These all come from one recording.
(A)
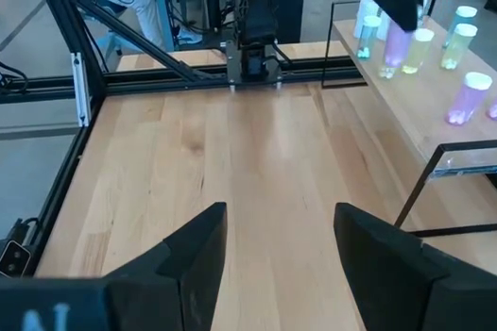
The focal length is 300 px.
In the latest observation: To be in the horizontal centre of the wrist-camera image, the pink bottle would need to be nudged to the left.
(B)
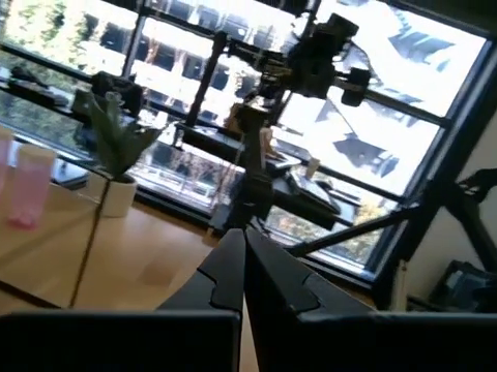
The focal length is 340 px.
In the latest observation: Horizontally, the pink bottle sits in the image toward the left.
